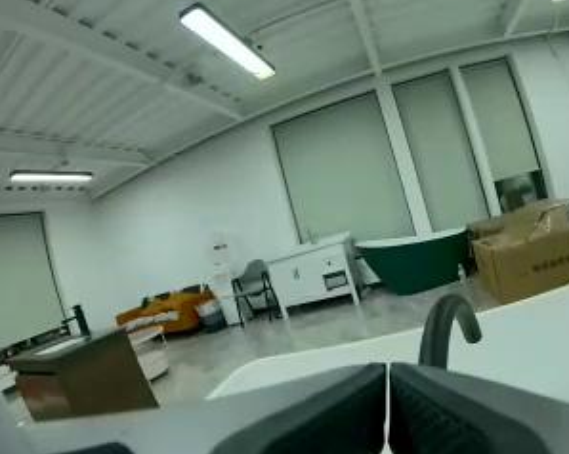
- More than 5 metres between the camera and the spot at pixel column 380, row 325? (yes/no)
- no
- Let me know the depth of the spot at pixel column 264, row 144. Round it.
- 4.1 metres.
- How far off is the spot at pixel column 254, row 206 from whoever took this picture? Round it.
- Depth: 4.2 metres.
